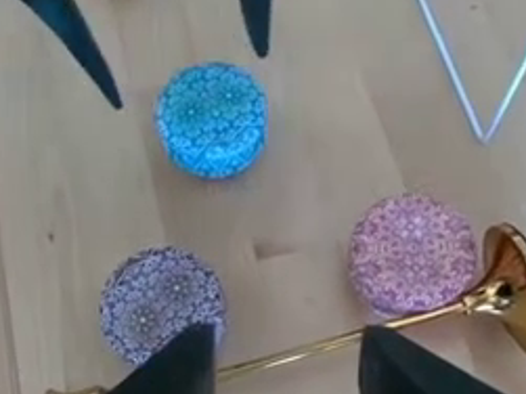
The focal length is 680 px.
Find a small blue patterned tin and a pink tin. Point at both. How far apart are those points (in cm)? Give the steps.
Small blue patterned tin: pixel (208, 116), depth ≈ 37.6 cm
Pink tin: pixel (415, 254), depth ≈ 33.9 cm
Gap across the image ≈ 12.9 cm
Depth gap = 37.6 − 33.9 = 3.7 cm
Straight-line distance = √(gap across the image² + depth gap²) = √(12.9² + 3.7²) = 13.4 cm
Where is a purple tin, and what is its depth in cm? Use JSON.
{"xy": [162, 298], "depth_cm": 33.9}
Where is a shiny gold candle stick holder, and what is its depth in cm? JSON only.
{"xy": [296, 355], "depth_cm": 35.1}
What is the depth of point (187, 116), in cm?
37.7
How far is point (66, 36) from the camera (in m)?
0.276
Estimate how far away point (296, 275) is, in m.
0.379
